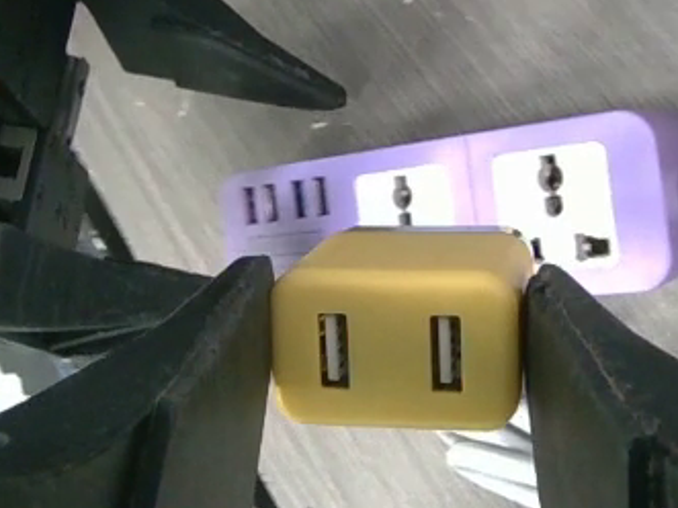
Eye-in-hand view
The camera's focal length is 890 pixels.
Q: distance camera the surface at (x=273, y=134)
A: 338 mm
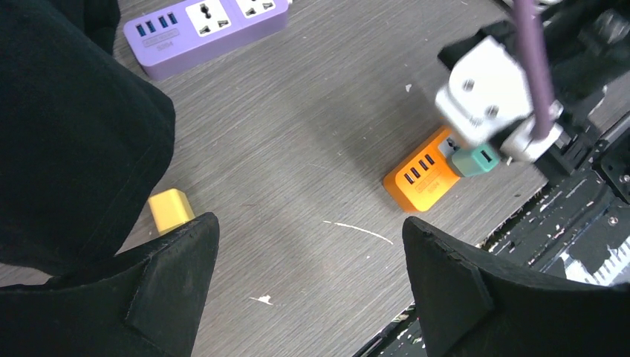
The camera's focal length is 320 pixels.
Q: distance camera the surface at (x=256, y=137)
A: 334 mm
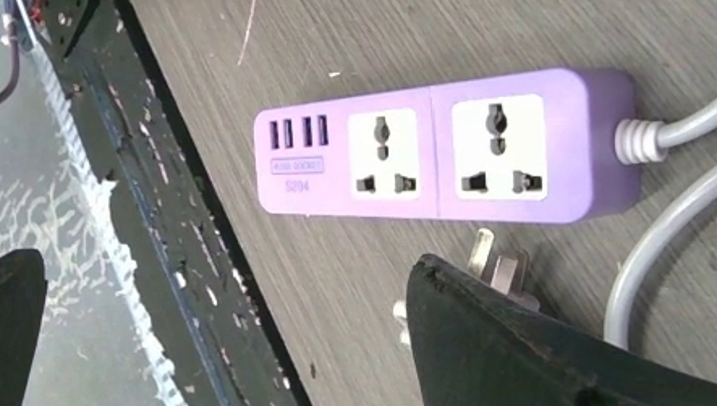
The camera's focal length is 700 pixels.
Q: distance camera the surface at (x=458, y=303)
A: 120 mm
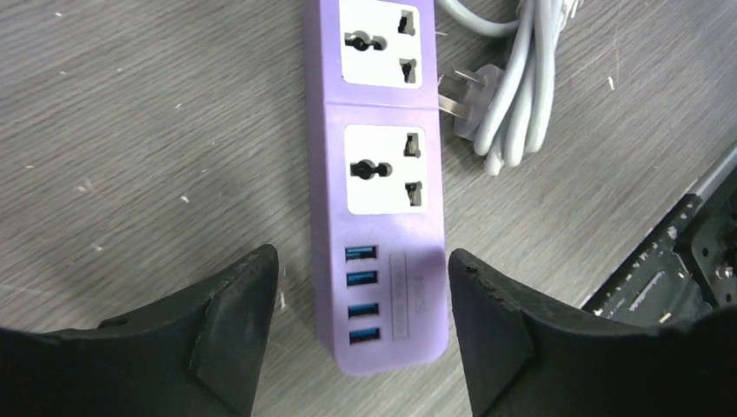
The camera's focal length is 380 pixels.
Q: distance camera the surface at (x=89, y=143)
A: 137 mm
